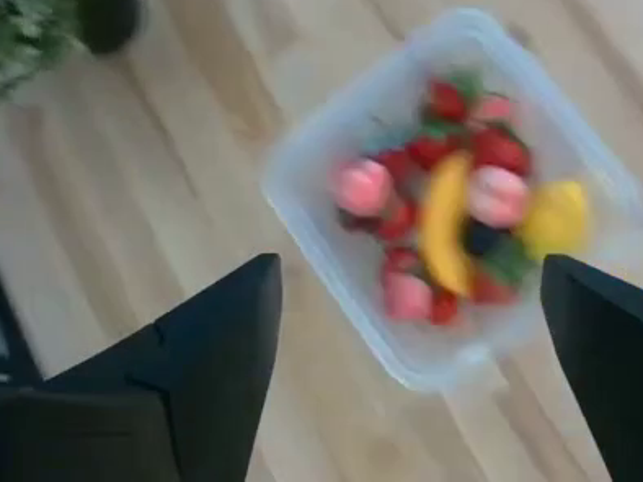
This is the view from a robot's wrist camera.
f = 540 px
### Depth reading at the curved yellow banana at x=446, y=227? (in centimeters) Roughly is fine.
about 33 centimeters

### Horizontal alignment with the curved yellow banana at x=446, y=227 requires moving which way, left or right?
right

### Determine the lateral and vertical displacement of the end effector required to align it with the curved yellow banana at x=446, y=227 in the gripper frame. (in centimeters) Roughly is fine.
3 centimeters to the right / 8 centimeters down

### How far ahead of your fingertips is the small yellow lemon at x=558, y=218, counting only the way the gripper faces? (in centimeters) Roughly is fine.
about 20 centimeters

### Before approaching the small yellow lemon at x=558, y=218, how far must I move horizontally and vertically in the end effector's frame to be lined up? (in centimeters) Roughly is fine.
10 centimeters to the right / 8 centimeters down

